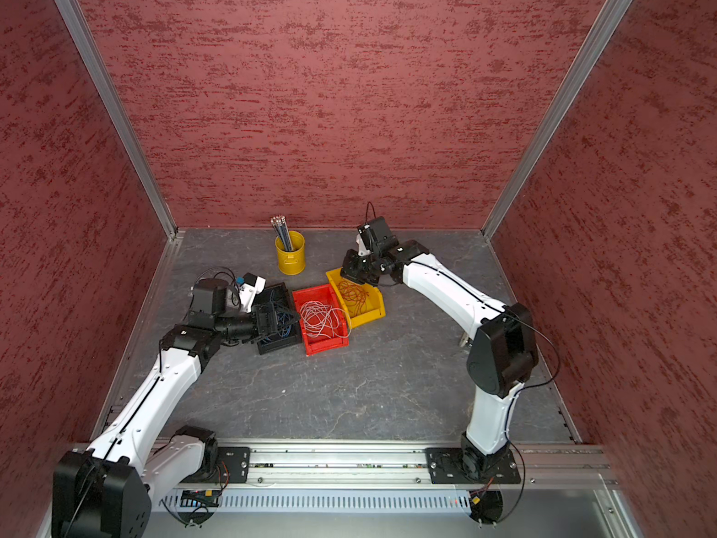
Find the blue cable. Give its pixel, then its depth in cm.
(282, 318), 94.9 cm
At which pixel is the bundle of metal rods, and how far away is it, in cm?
(279, 222), 100.7 cm
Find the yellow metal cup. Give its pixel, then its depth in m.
(293, 262), 1.044 m
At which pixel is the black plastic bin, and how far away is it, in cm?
(287, 323), 69.7 cm
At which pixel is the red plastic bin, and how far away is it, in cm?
(324, 325), 97.2 cm
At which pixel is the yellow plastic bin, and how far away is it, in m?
(363, 303), 1.037 m
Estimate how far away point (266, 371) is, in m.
0.898
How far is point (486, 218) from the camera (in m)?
1.236
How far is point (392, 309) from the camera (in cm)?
102.1
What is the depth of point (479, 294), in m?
0.544
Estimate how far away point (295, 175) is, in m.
1.094
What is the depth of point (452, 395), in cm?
86.3
